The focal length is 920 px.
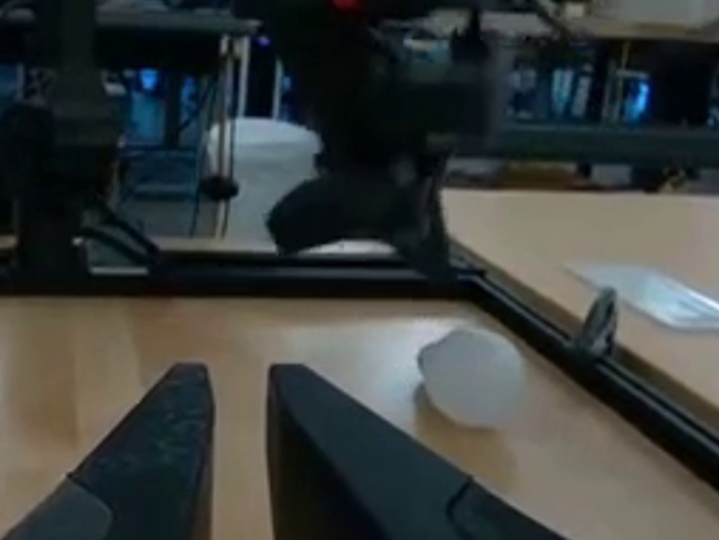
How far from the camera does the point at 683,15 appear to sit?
269.6cm

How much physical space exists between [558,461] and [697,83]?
2.662 m

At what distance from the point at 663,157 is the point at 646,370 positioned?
2.153 m

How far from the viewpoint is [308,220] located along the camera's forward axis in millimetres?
489

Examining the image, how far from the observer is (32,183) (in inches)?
27.25

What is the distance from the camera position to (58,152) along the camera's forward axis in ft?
2.210

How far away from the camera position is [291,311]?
2.452 ft

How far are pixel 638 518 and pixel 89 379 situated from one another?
32.1 cm

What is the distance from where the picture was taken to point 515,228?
3.582 ft

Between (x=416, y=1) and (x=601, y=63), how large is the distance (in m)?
2.672

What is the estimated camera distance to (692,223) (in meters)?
1.207

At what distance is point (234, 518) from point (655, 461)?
0.835ft

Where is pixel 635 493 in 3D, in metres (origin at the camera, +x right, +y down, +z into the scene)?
(0.140, 0.118, 0.539)

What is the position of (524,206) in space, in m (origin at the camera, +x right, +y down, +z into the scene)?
(0.193, -0.080, 1.215)

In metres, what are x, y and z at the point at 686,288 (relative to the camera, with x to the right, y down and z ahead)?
(0.286, 0.015, 0.927)

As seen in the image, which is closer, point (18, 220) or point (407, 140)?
point (407, 140)

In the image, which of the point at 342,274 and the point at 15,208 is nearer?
the point at 15,208

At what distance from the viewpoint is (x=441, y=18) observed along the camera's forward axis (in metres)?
0.476

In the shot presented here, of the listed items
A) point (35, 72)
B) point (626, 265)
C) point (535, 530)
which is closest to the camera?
point (535, 530)

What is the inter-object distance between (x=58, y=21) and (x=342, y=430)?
0.648m

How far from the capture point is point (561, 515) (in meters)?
0.504

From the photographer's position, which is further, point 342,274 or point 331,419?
point 342,274

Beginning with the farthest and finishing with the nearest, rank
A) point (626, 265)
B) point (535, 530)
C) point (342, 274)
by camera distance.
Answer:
point (626, 265), point (342, 274), point (535, 530)
